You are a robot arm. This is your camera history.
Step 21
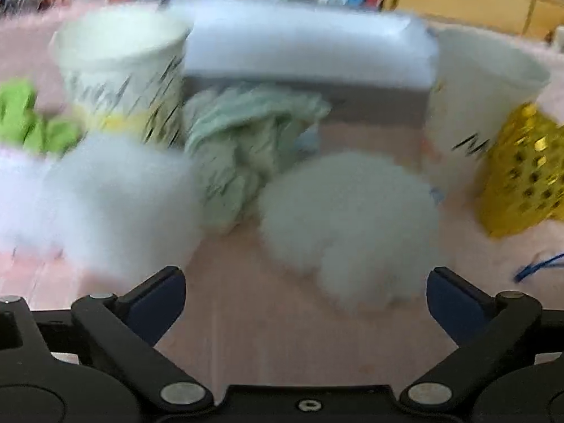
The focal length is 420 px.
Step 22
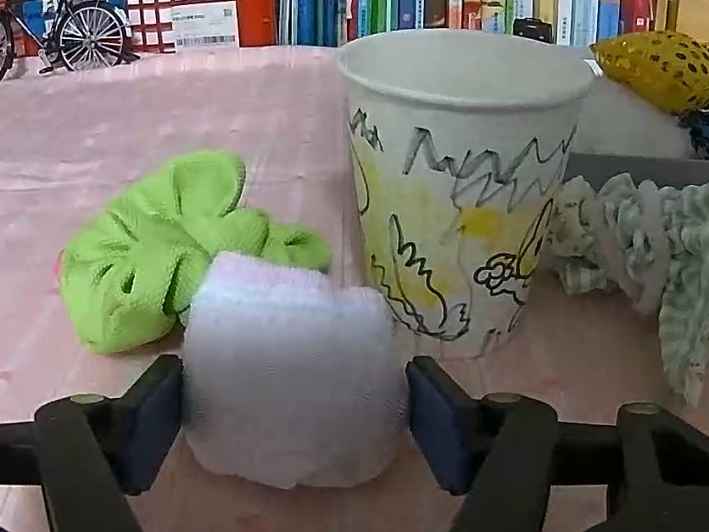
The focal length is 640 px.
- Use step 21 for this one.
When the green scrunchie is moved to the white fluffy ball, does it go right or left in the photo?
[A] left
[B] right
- [B] right
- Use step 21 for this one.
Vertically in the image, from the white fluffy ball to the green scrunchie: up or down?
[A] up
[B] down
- [A] up
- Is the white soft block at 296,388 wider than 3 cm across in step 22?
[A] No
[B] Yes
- [B] Yes
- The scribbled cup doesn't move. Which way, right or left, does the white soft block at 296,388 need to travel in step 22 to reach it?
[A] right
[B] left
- [A] right
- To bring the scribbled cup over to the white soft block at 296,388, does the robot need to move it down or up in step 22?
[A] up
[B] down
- [B] down
